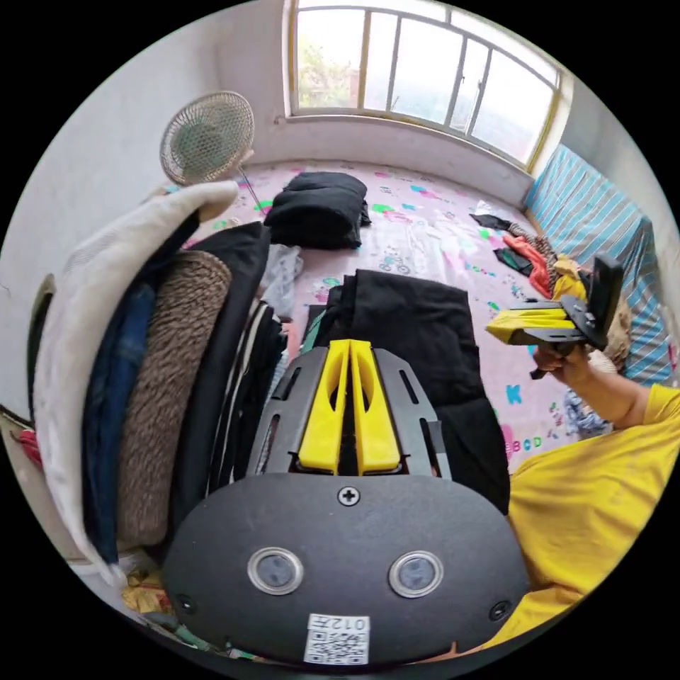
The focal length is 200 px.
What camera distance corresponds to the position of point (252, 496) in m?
0.04

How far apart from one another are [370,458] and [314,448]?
2.0cm

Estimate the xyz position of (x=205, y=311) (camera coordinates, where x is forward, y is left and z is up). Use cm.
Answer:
(17.1, 13.7, 3.5)

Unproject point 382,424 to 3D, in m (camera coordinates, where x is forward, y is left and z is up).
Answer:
(0.073, -0.016, -0.030)

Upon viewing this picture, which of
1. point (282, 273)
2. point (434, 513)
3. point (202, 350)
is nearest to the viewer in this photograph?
point (434, 513)

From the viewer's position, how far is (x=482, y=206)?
0.94m

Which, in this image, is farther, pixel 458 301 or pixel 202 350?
pixel 458 301

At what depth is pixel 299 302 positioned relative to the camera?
23.83 inches

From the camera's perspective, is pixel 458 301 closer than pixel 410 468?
No

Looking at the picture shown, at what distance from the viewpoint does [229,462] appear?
0.20 metres

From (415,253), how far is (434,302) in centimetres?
57.1

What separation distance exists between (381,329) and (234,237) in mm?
254

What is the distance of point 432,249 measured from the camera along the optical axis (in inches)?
28.88

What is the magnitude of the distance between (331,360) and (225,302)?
18.1 centimetres

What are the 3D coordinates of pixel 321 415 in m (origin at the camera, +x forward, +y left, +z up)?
(0.077, 0.009, -0.028)

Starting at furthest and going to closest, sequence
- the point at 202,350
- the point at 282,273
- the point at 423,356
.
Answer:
the point at 282,273 → the point at 423,356 → the point at 202,350

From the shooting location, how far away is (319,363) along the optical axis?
0.10m

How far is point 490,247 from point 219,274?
116.5cm

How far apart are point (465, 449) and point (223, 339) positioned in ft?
1.06

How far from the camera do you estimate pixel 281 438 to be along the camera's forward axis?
6.7 cm

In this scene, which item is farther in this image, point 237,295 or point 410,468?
point 237,295

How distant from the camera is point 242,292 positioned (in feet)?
0.74

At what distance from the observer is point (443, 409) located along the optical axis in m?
0.23
